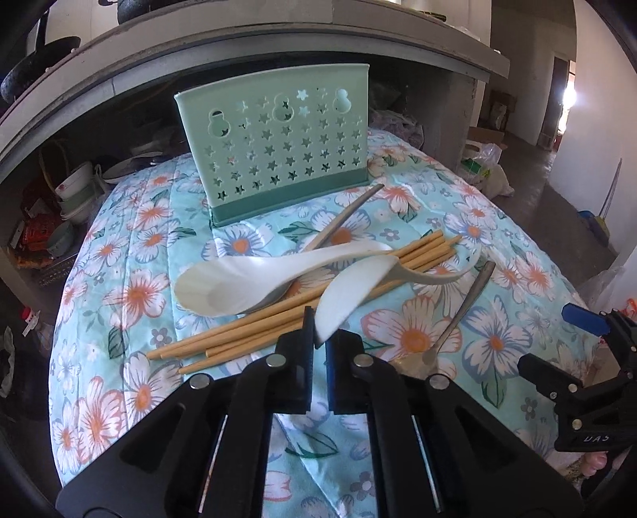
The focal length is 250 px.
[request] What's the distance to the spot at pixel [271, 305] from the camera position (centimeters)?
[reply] 15.7 cm
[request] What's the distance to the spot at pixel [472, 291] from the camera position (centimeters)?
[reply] 16.7 cm
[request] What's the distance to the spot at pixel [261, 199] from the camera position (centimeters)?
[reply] 24.2 cm
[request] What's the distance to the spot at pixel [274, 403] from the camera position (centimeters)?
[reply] 6.6 cm
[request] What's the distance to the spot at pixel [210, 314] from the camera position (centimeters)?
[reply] 14.2 cm
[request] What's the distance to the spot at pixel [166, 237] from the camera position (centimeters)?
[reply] 21.9 cm
